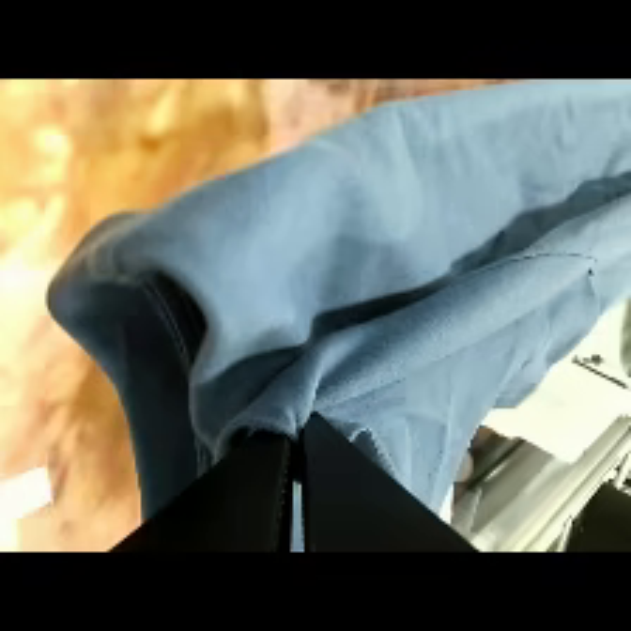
[request] If you stretched a string from point <483, 471> straight to point <516, 530>, how long would it be? Tell me briefly.
[reply] Looks like 13 cm.
[request] If you stretched a string from point <516, 446> straight to point <626, 438>, how long would it be? Tell me briefly.
[reply] Looks like 34 cm.
[request] If you stretched a string from point <592, 469> straight to point <573, 477>, how long would it be? Tell me briefly.
[reply] Looks like 5 cm.
[request] Is point <516, 446> nearer the camera than point <573, 477>, or is it the reverse? Answer in a sentence.
[reply] Point <516, 446> is closest.
[request] Please tell me the depth of point <483, 471> as seen from the camera. Tell me briefly.
[reply] 55 cm or so.
